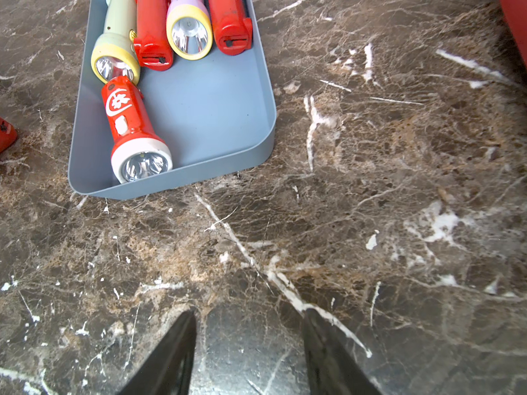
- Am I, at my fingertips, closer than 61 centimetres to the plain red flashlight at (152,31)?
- yes
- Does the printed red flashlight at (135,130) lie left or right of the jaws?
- left
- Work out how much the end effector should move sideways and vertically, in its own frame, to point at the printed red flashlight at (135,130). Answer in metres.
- 0.100 metres to the left and 0.049 metres up
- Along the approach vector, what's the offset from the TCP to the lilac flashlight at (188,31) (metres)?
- about 0.205 metres
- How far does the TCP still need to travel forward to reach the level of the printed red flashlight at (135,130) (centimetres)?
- about 13.4 centimetres
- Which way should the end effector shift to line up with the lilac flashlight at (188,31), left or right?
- left
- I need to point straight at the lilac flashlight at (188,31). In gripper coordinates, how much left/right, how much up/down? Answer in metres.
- 0.062 metres to the left and 0.127 metres up
